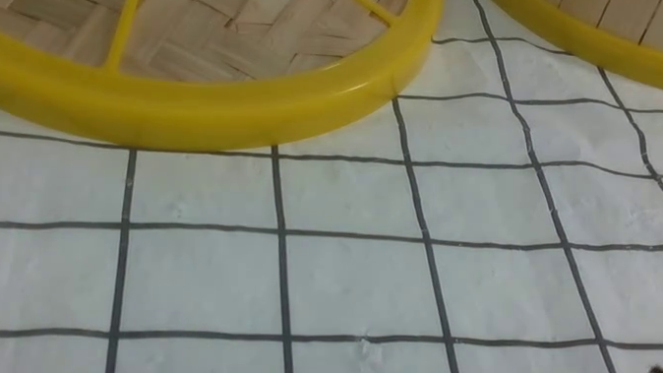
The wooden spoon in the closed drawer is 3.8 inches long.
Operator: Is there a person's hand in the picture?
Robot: No, there isn't.
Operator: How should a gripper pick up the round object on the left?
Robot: Grip it gently by its rim.
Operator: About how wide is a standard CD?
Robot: About 12 centimetres.
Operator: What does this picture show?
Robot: Two round yellow-rimmed objects with woven, straw-coloured material inside them rest on a white surface marked with a grid of dark lines.
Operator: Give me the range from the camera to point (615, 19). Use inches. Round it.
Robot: About 14 inches
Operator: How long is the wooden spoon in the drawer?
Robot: The wooden spoon is 3.8 inches long.
